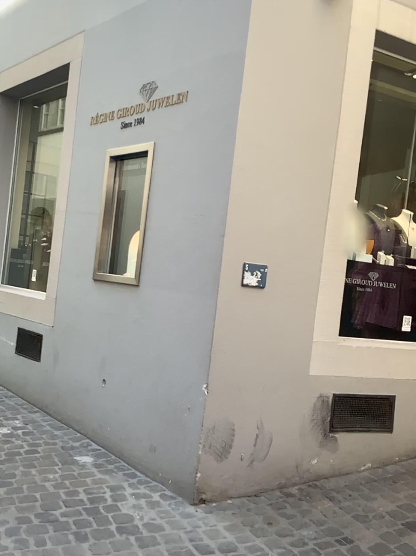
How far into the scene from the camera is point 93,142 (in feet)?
13.9

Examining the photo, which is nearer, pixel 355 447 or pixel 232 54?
pixel 232 54

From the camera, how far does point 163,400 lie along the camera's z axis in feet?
10.9

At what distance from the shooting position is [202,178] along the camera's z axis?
10.7 ft

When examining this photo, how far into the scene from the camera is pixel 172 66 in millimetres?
3557

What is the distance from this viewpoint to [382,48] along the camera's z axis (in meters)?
3.62

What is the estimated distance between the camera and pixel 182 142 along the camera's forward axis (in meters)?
3.43

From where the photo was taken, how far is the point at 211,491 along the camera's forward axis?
3144 millimetres

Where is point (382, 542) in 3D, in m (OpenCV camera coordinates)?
(0.78, 1.18, 2.80)

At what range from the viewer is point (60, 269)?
4.35 m

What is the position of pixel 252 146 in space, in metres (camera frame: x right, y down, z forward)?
(0.22, -0.66, 3.14)

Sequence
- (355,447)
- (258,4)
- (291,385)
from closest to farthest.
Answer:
(258,4) < (291,385) < (355,447)

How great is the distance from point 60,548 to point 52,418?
71.1 inches

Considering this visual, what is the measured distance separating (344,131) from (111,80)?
1.63 meters

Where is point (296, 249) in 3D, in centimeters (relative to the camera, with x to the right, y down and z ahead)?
(47, -15, 330)

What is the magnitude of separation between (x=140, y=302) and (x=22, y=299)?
68.6 inches

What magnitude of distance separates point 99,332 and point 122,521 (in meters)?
1.38

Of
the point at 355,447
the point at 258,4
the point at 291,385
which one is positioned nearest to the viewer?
the point at 258,4

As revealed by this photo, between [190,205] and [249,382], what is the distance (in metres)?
0.97

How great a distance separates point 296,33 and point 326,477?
93.4 inches

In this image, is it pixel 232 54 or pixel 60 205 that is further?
pixel 60 205

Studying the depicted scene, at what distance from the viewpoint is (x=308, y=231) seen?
333 centimetres
